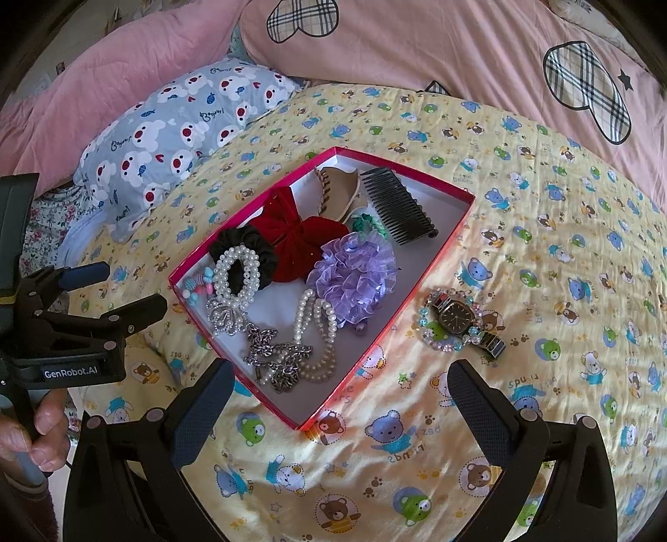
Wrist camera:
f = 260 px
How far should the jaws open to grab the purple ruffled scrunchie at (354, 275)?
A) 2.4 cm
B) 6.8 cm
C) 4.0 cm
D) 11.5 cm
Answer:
B
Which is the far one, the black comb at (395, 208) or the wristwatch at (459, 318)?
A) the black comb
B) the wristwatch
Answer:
A
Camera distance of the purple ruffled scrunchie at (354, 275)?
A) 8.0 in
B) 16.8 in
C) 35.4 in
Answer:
A
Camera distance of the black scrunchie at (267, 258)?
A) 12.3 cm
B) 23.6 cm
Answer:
B
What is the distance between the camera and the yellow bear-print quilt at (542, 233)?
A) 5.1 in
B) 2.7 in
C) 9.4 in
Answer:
C
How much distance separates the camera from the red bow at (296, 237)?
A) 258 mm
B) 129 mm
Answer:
A
